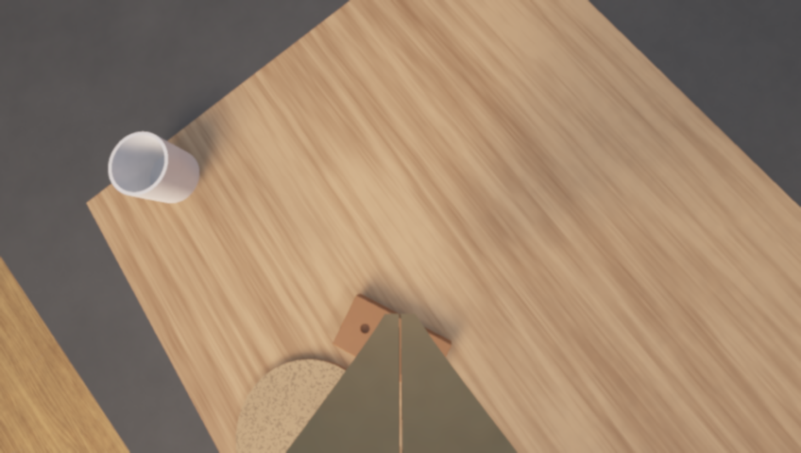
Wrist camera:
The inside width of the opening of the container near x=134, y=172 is 0.037 m.
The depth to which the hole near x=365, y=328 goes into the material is 0.003 m.
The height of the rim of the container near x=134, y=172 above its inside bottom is 0.027 m.
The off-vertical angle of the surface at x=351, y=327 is 90°.
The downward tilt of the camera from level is 79°.
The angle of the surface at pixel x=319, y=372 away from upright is 90°.
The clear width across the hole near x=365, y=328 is 0.006 m.
